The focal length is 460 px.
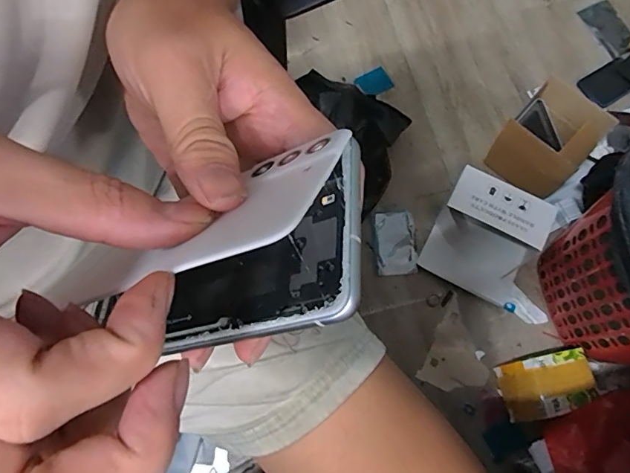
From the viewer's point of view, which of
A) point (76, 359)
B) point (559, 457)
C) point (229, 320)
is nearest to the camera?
point (76, 359)

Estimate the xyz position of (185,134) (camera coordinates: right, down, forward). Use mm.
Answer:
(-49, -38, 179)

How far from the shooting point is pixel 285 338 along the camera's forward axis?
1.129 feet

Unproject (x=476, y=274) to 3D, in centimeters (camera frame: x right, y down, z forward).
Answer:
(31.3, 7.4, 87.9)

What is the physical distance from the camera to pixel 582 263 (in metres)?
0.68

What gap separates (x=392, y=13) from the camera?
3.483ft

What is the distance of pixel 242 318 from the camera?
16.9cm

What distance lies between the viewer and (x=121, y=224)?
15.4 centimetres

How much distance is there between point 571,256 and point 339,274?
69.1 centimetres

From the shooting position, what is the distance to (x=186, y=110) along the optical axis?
17.9 cm

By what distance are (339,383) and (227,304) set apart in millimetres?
184

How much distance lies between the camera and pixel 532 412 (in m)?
0.75

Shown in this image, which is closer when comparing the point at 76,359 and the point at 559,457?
the point at 76,359

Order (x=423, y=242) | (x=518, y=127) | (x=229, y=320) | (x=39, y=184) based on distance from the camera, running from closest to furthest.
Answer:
(x=39, y=184)
(x=229, y=320)
(x=518, y=127)
(x=423, y=242)

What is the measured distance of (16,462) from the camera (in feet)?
0.37

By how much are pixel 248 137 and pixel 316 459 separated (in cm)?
23.6

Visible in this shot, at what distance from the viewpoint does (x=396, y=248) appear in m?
0.90

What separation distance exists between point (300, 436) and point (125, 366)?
0.23 m

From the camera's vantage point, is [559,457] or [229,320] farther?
[559,457]

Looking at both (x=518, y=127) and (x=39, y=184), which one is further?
(x=518, y=127)

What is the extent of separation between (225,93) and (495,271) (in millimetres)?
794

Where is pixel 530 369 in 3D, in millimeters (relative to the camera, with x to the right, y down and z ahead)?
(362, 223, 759)
